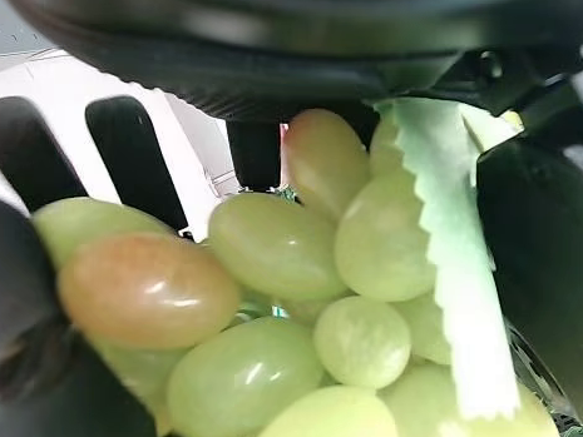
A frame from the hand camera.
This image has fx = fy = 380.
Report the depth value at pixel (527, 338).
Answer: approx. 6.8 cm
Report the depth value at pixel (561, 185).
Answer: approx. 5.1 cm
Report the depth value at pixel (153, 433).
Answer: approx. 6.9 cm
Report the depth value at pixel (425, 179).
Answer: approx. 6.5 cm
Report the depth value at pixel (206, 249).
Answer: approx. 7.5 cm
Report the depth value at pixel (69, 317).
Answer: approx. 6.6 cm
